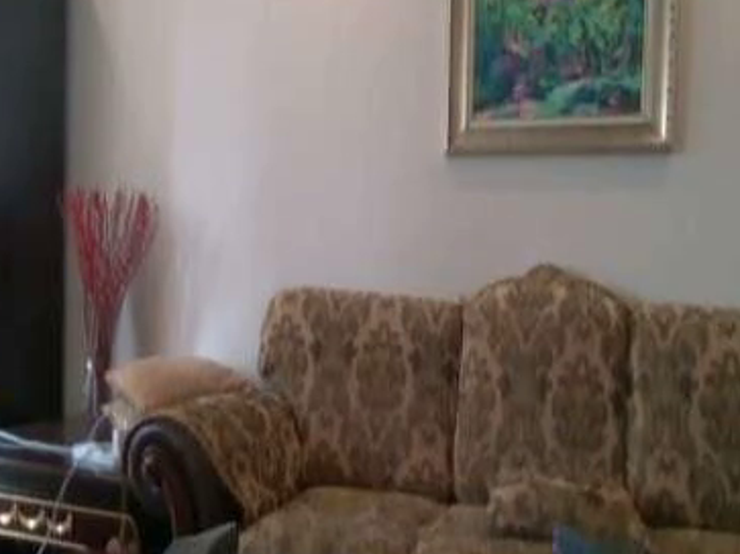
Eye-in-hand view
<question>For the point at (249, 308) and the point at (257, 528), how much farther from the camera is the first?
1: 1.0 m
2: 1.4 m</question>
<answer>1: 1.0 m</answer>
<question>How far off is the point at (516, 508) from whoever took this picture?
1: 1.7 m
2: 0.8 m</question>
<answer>1: 1.7 m</answer>
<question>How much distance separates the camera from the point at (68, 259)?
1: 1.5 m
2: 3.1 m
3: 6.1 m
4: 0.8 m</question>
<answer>2: 3.1 m</answer>
